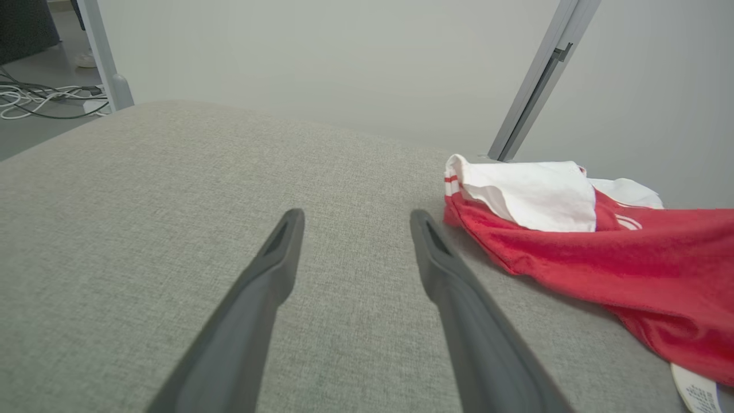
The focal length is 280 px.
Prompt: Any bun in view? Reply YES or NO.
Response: NO

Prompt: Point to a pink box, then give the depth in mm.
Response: This photo doesn't show any pink box.

